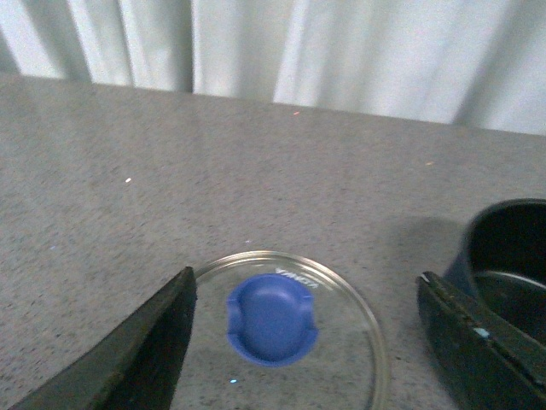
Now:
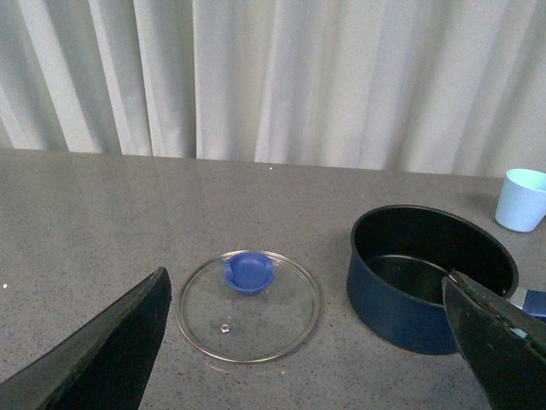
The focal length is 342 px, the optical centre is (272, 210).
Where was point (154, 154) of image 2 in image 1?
[136, 83]
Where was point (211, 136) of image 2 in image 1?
[214, 61]
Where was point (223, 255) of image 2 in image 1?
[227, 260]
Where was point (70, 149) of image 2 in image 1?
[22, 72]
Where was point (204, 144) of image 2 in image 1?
[205, 73]
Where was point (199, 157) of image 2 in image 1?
[197, 91]
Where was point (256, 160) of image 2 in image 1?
[276, 99]
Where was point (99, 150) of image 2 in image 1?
[61, 75]
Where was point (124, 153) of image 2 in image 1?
[94, 80]
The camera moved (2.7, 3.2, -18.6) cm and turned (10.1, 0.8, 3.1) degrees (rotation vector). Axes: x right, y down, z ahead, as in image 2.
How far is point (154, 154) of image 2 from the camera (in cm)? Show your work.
Match in image 1: (136, 83)
Lens distortion: small
Without the rotation = (136, 83) rotated by (-10.1, -0.8, -3.1) degrees = (132, 155)
Disparity in x = 132 - 154 = -22 px
Pixels from centre = 132 - 272 = -140 px
Depth = (focal length × move right - pixels from centre × move ahead) / disparity = (342 × 2.7 - (-140) × (-18.6)) / (-22) = (923.4 - 2604) / (-22) = -1680.6 / (-22) = 76.4 cm
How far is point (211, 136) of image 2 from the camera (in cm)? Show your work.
Match in image 1: (214, 61)
Lens distortion: small
Without the rotation = (214, 61) rotated by (-10.1, -0.8, -3.1) degrees = (207, 131)
Disparity in y = 131 - 136 = -5 px, too small to triangulate
Depth by eye ≈ 71.1 cm
